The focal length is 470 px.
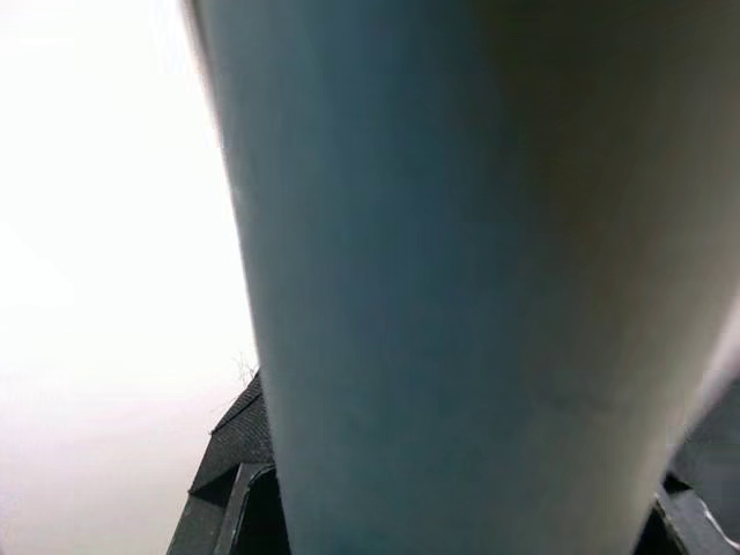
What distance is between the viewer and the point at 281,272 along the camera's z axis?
0.042 m

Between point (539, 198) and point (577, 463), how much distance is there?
0.025 m

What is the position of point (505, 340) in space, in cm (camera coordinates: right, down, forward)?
(1.1, 0.5, 3.8)

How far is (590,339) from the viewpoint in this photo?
3.9 centimetres

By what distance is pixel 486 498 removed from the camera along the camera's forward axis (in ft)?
0.144

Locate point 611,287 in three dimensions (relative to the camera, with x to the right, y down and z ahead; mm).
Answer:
(19, 1, 38)

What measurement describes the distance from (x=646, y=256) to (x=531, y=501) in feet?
0.082

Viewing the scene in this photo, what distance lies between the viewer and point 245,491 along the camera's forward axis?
0.061 m

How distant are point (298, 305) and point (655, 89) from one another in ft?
0.109

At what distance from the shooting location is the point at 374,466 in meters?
0.044

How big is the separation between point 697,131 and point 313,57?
0.030m

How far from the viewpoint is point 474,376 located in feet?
0.128

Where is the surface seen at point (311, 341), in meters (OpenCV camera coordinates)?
(-0.006, 0.006, 0.042)

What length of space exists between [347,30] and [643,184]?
0.025 metres

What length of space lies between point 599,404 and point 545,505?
0.012 metres

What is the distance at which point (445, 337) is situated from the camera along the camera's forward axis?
0.124 feet

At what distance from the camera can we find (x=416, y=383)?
0.040 m

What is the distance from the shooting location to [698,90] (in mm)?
35
